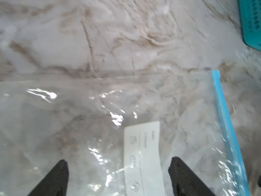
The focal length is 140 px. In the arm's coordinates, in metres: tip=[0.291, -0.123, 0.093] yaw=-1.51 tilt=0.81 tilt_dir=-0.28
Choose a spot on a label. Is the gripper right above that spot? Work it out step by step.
Label: at (143, 151)
Going straight down, the gripper lands at: (93, 152)
Error right in the picture ~ 0.065 m
Error up in the picture ~ -0.001 m
Picture right, in the arm's axes = (cos(yaw), sin(yaw)) = (cos(-1.51), sin(-1.51)) = (0.061, -0.998)
Picture up, in the arm's axes = (-sin(yaw), cos(yaw)) = (0.998, 0.061)
Move = error right * picture right + error up * picture up = 0.065 * (0.061, -0.998) + (-0.001) * (0.998, 0.061) = (0.003, -0.065) m
Goal = tip + move = (0.291, -0.123) + (0.003, -0.065) = (0.294, -0.188) m
Distance to move = sqrt(0.003**2 + (-0.065)**2) = 0.065 m
Lined up (within 0.02 m)? 0.065 >= 0.02, so no
